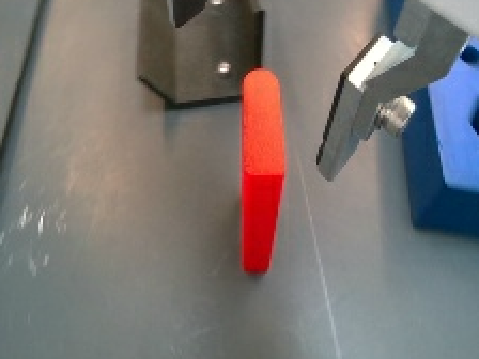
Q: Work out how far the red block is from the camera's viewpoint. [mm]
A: around 159 mm
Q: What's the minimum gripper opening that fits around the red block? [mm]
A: around 20 mm
